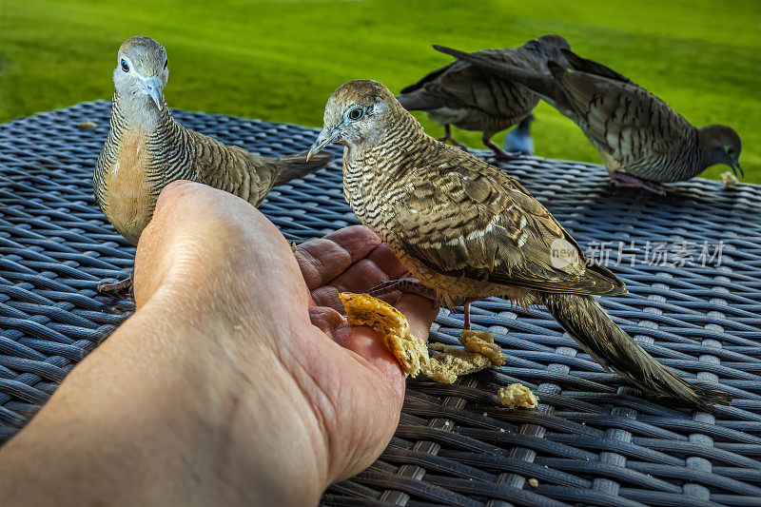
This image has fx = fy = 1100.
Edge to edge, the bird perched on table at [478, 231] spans 5.9 centimeters.
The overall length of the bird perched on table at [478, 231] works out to 20.0 centimeters.
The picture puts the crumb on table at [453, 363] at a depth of 44.4 centimeters.
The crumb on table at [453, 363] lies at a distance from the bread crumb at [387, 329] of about 4.5 centimeters.
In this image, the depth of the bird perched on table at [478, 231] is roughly 45.2 centimeters.
